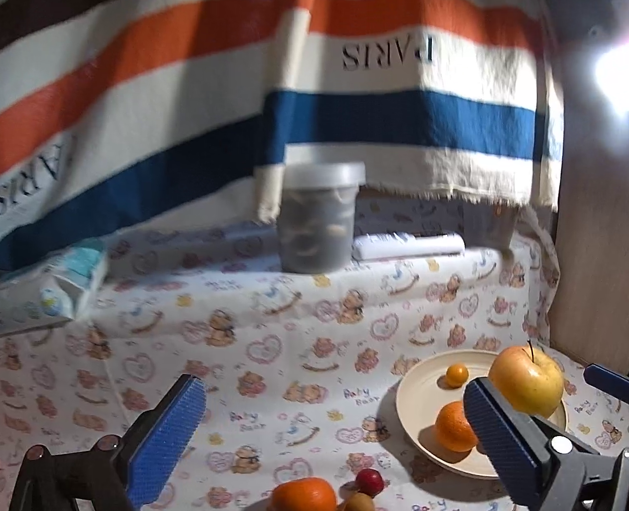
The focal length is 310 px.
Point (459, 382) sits 31.0cm from the camera.
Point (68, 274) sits 22.3cm from the camera.
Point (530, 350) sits 25.0cm from the camera.
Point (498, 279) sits 37.0cm from the camera.
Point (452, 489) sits 18.6cm from the camera.
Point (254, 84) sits 26.1cm from the camera.
